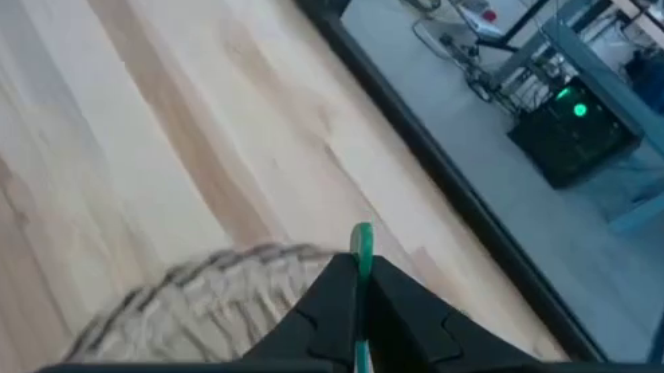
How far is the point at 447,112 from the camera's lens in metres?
2.333

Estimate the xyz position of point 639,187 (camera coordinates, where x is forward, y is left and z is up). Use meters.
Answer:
(2.880, -1.998, -0.006)

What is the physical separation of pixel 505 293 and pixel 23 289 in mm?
346

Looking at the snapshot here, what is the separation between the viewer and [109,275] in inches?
8.96

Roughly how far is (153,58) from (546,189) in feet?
7.832

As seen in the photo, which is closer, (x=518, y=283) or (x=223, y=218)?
(x=223, y=218)

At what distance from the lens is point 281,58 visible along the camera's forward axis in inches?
16.64

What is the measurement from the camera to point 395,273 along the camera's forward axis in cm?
9.3

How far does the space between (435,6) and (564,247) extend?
1.931 metres

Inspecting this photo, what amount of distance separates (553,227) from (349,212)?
2.103 m

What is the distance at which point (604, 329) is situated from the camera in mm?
1852

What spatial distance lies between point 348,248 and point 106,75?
0.700 ft

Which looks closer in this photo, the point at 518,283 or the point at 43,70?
the point at 43,70

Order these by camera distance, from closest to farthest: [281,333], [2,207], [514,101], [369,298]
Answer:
[281,333]
[369,298]
[2,207]
[514,101]

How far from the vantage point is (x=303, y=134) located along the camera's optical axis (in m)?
0.373

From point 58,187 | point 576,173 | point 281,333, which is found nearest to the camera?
point 281,333

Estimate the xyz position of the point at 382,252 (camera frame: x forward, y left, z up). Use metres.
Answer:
(0.334, -0.039, -0.051)

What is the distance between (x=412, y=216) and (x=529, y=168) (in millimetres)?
2268

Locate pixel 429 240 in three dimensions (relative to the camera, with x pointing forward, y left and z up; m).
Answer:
(0.369, -0.082, -0.046)

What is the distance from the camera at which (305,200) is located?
0.329 meters

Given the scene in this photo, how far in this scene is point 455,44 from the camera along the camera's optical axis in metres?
2.923

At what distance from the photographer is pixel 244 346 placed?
236 millimetres
